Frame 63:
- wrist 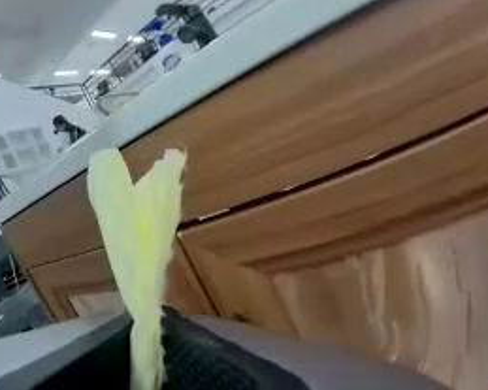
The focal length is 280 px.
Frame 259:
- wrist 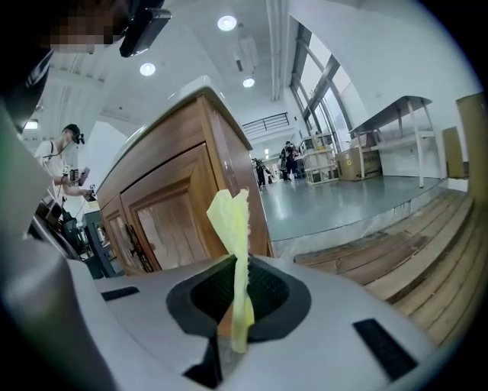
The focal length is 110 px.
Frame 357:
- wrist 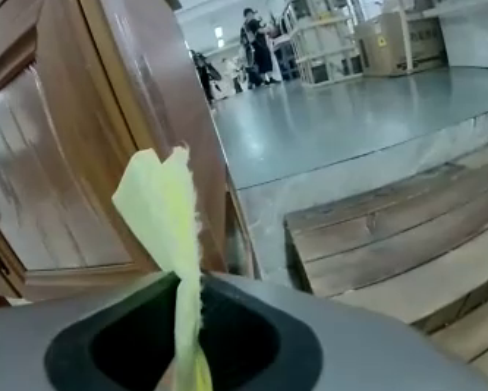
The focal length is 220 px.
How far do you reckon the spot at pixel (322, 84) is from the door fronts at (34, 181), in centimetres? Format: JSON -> {"answer_cm": 229.1}
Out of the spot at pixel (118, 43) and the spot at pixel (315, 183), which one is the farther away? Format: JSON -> {"answer": "spot at pixel (315, 183)"}
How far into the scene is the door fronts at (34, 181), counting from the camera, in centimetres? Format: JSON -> {"answer_cm": 13.0}
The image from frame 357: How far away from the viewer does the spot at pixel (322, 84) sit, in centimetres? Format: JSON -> {"answer_cm": 194.7}
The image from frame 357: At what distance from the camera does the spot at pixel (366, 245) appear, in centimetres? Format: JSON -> {"answer_cm": 43.6}
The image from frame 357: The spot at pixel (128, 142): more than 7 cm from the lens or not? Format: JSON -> {"answer": true}
